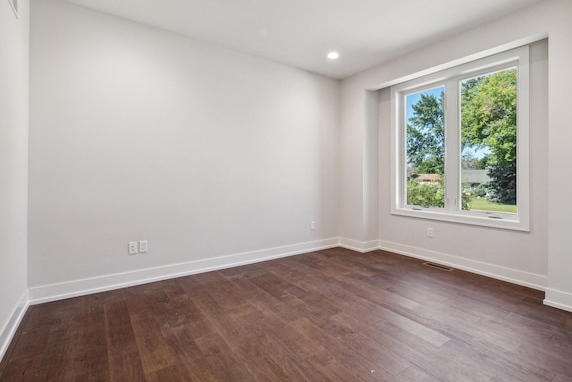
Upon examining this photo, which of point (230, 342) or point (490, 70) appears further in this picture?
point (490, 70)

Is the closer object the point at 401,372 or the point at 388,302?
the point at 401,372

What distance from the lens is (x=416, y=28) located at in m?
3.05

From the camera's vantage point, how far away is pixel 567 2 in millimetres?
2398

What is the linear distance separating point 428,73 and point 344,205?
2.27 metres

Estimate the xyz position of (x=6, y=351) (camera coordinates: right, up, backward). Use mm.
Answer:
(-1813, -1039, -1859)

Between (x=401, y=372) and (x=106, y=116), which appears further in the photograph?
(x=106, y=116)

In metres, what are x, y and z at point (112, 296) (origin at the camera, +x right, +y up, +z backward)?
(-1.66, -1.01, -2.73)

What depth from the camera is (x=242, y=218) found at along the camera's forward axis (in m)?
3.74

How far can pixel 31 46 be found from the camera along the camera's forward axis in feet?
8.14

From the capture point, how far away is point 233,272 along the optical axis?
11.2 feet

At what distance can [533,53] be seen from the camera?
9.27 feet

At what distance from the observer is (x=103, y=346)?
6.32 feet

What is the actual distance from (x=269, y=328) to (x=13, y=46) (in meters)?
2.82

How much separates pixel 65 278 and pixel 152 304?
35.9 inches

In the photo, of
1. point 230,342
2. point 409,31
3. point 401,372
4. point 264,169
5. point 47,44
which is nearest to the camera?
point 401,372

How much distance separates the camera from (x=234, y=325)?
2.20m

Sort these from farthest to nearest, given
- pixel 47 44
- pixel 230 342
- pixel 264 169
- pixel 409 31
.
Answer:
pixel 264 169 → pixel 409 31 → pixel 47 44 → pixel 230 342

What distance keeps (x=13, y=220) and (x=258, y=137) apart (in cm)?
258

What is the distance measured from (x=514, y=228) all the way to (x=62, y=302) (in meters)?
4.57

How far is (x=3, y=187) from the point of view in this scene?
1.88 m

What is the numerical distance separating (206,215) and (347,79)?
317 centimetres

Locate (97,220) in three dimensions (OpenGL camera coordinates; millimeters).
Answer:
(-1877, -291, -2812)
